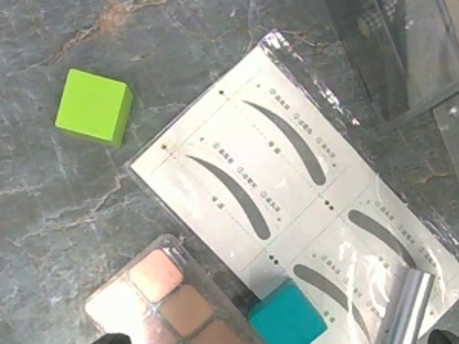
[request] Which side of centre, right or left, is the only one the green cube at pixel column 97, row 95 is present in?
(a) left
(b) right
[reply] (a)
[request] Suppose the teal cube at pixel column 286, row 320 is dragged straight away from the green cube at pixel column 97, row 95. Which way does it move in the camera's view, left or right?
(a) left
(b) right
[reply] (b)
